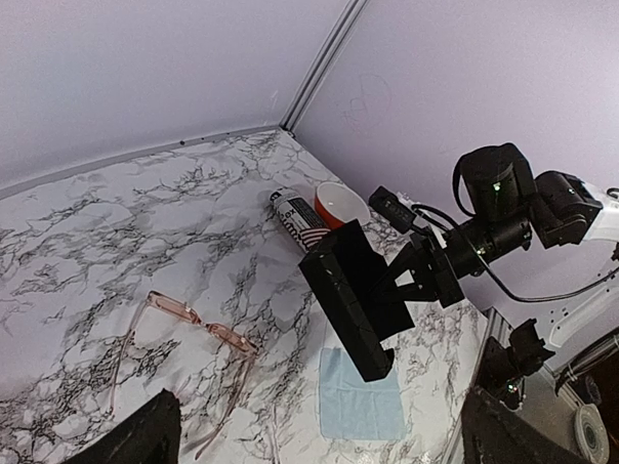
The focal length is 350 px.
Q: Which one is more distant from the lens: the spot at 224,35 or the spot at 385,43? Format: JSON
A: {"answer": "spot at 385,43"}
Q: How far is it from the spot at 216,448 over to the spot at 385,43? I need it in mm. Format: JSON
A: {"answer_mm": 839}
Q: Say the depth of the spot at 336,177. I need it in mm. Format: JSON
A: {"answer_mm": 824}
